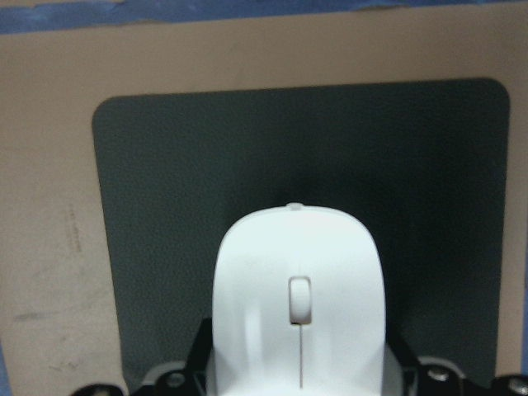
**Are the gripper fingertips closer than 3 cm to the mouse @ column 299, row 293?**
No

